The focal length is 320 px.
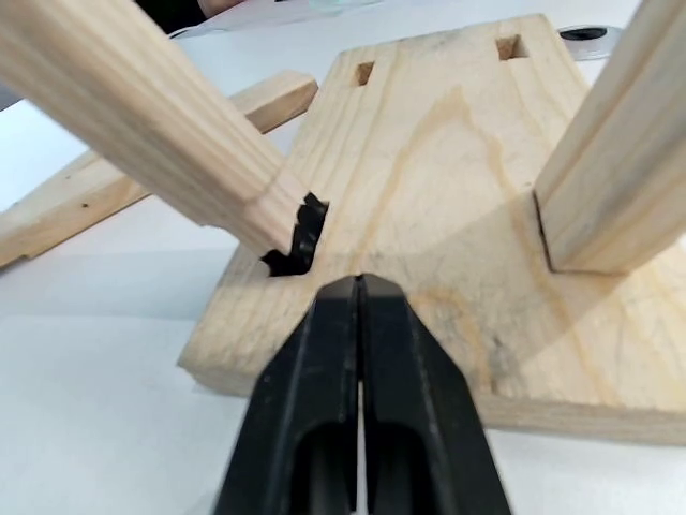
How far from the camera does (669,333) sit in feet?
0.25

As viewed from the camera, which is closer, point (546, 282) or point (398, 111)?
point (546, 282)

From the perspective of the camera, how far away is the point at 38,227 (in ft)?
0.61

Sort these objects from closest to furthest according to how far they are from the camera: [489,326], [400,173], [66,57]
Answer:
[66,57], [489,326], [400,173]

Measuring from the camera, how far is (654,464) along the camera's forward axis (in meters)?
0.08

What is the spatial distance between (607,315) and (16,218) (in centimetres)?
29.5

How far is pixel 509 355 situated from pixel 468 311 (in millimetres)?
15

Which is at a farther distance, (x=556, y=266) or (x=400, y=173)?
(x=400, y=173)

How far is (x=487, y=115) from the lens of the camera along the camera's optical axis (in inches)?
5.61

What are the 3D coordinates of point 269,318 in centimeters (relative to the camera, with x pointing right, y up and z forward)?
(-2.5, -1.4, 10.5)

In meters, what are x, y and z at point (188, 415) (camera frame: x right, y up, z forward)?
(-0.053, -0.047, 0.109)

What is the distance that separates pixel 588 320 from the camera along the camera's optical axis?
0.08m

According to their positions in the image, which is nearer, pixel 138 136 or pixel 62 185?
pixel 138 136

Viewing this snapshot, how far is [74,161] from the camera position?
10.04 inches

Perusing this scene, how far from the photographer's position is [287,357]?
0.07m

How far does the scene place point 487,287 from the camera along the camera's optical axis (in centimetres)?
9.3

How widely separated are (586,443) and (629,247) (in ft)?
0.16

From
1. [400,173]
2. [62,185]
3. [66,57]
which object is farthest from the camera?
[62,185]

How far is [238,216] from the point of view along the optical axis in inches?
3.79

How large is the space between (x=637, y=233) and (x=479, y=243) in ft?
0.12

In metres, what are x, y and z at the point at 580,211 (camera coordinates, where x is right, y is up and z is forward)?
(0.057, 0.016, 0.079)

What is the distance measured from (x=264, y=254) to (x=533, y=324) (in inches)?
3.23

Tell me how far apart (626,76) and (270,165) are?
87 mm
